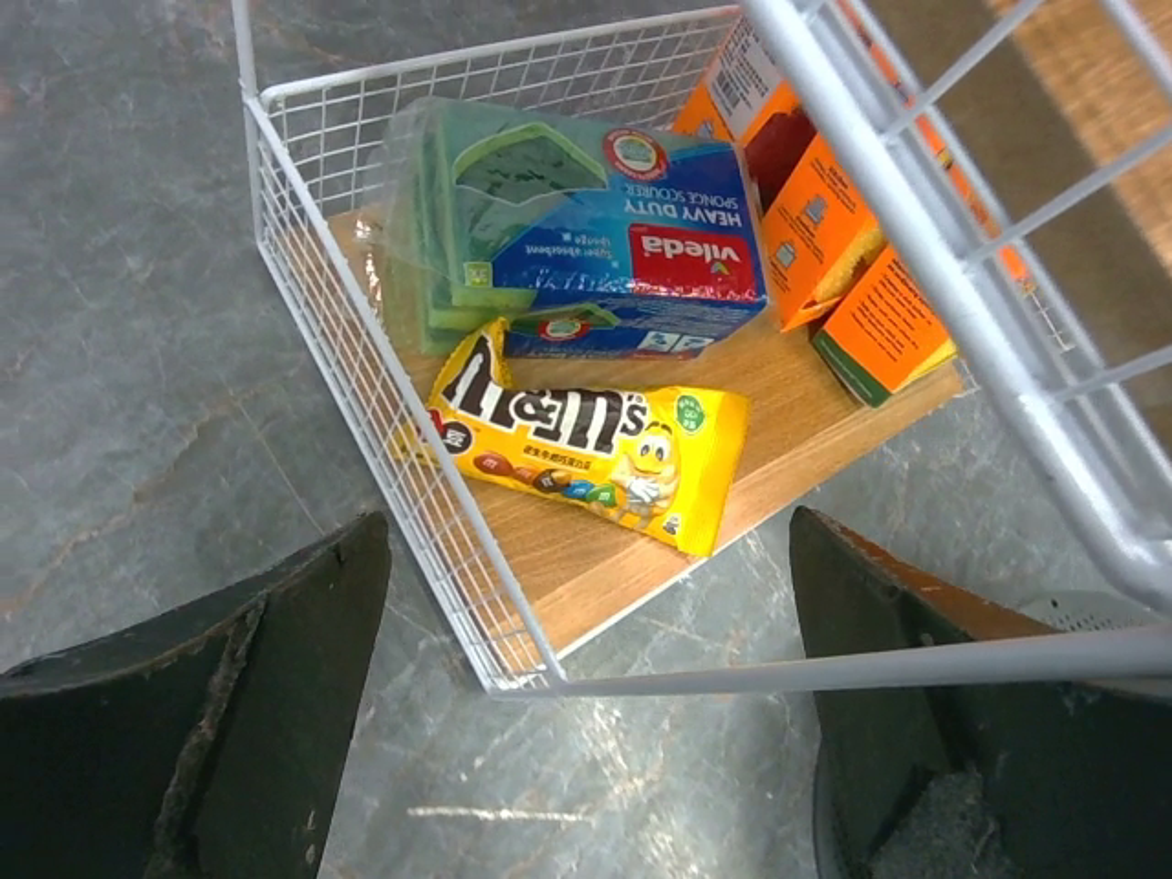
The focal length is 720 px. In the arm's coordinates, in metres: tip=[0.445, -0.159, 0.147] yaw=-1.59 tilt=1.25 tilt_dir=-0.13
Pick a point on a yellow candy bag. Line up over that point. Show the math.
Yellow candy bag: pixel (645, 458)
Spot straight below the gripper: (482, 607)
Error right in the picture ≈ 0.056 m
Error up in the picture ≈ 0.055 m
Picture right, in the arm's axes = (cos(yaw), sin(yaw)) = (cos(-1.59), sin(-1.59)) = (-0.019, -1.000)
Picture up, in the arm's axes = (-sin(yaw), cos(yaw)) = (1.000, -0.019)
Move = error right × picture right + error up × picture up = 0.056 × (-0.019, -1.000) + 0.055 × (1.000, -0.019) = (0.054, -0.057) m
Goal = tip + move = (0.445, -0.159) + (0.054, -0.057) = (0.499, -0.216) m
Length of the move = √(0.054² + (-0.057)²) = 0.079 m
Lined up before the move (within 0.02 m)? 0.079 ≥ 0.02, so no
